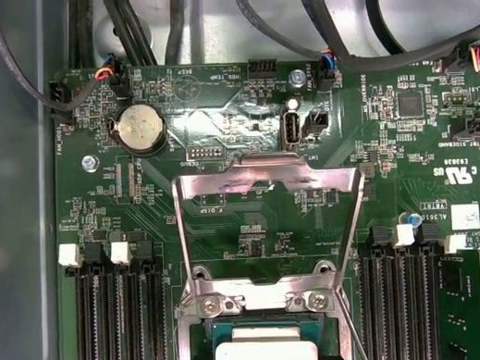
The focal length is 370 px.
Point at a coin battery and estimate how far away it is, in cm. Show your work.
Location: (138, 124)
Edges: (120, 110), (160, 149)
Span in pixels = √((160 − 120)² + (149 − 110)²) = 56 px
Actual span ≈ 2.4 cm
Distance = focal length × actual span ÷ span in pixels = 370 × 2.4 ÷ 56 = 15.9 cm
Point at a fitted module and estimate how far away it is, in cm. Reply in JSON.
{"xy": [458, 325], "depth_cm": 14.6}
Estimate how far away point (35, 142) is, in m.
0.153
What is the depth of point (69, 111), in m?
0.161
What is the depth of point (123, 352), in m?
0.158
